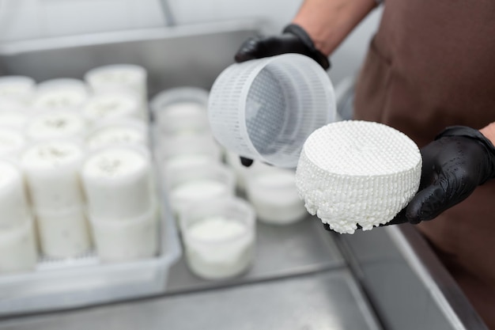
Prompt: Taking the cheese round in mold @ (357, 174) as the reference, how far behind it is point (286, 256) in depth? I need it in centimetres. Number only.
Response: 46.0

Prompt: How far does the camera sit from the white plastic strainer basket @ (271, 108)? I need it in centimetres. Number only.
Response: 101.2

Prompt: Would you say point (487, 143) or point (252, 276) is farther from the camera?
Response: point (252, 276)

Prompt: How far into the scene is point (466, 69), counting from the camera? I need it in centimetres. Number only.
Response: 95.4

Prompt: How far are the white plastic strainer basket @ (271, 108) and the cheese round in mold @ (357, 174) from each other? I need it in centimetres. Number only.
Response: 23.6

